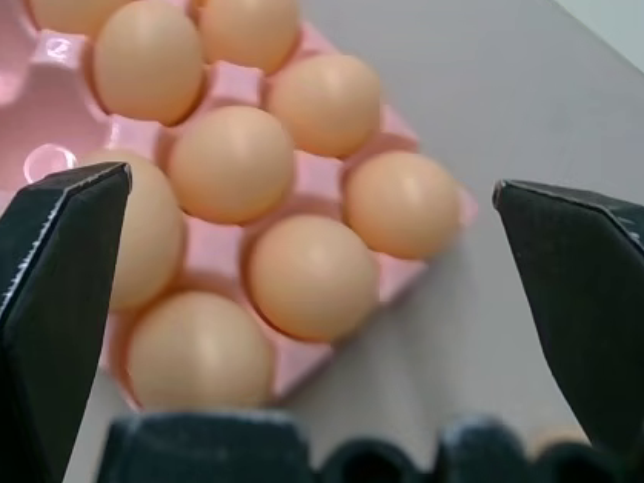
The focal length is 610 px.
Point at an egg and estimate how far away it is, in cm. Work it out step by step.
Pixel: (200, 354)
Opposite edges: (128, 351), (272, 351)
Size in the image = 272 - 128 = 144 px
Real size: about 4.1 cm
Depth = focal length * real size / size in the image = 610 * 4.1 / 144 = 17.4 cm
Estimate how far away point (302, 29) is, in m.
0.25
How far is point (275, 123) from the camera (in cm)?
20.4
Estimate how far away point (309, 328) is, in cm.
18.3
